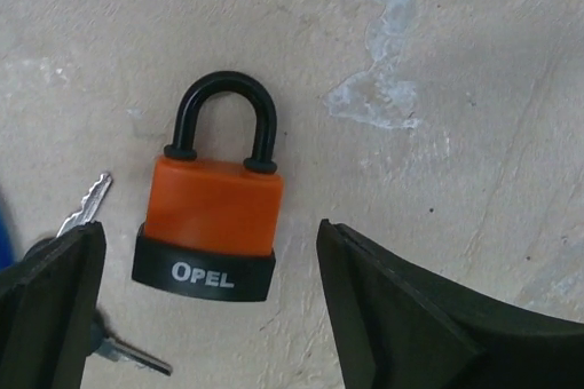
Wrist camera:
[INFO] the padlock longest dimension: 2.8 inches.
[INFO] true width of the padlock: 1.6 inches.
[INFO] closer one (the black shackle, the small key near (110,346)): The black shackle.
